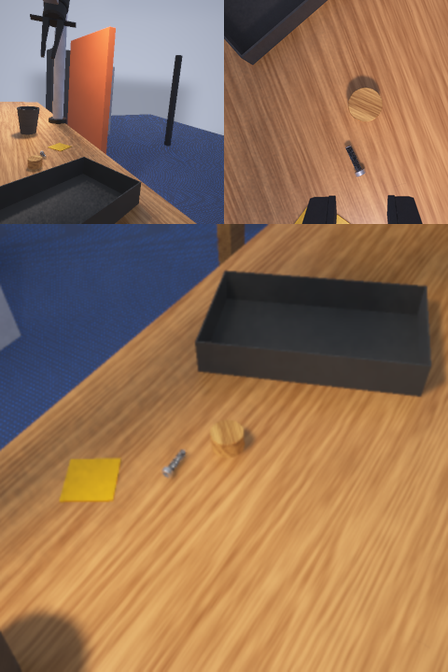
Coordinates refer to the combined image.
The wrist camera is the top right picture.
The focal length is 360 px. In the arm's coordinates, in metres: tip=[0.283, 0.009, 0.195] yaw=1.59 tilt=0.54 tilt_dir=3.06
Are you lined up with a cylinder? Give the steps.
Cylinder: pixel (365, 104)
Spot straight below the gripper: (347, 144)
Error right in the picture ≈ 0.020 m
Error up in the picture ≈ 0.044 m
Picture right, in the arm's axes = (cos(yaw), sin(yaw)) = (cos(1.59), sin(1.59)) = (-0.019, 1.000)
Picture up, in the arm's axes = (-sin(yaw), cos(yaw)) = (-1.000, -0.019)
Move = error right * picture right + error up * picture up = 0.020 * (-0.019, 1.000) + 0.044 * (-1.000, -0.019) = (-0.044, 0.019) m
New position = tip + move = (0.283, 0.009) + (-0.044, 0.019) = (0.239, 0.028) m
Distance to move = sqrt((-0.044)^2 + 0.019^2) = 0.048 m
Lined up (within 0.02 m)? 0.048 >= 0.02, so no
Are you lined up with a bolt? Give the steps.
Bolt: pixel (355, 162)
Spot straight below the gripper: (347, 144)
Error right in the picture ≈ 0.009 m
Error up in the picture ≈ -0.019 m
Picture right, in the arm's axes = (cos(yaw), sin(yaw)) = (cos(1.59), sin(1.59)) = (-0.019, 1.000)
Picture up, in the arm's axes = (-sin(yaw), cos(yaw)) = (-1.000, -0.019)
Move = error right * picture right + error up * picture up = 0.009 * (-0.019, 1.000) + (-0.019) * (-1.000, -0.019) = (0.019, 0.009) m
New position = tip + move = (0.283, 0.009) + (0.019, 0.009) = (0.302, 0.018) m
Distance to move = sqrt(0.019^2 + 0.009^2) = 0.021 m
Lined up (within 0.02 m)? 0.021 >= 0.02, so no
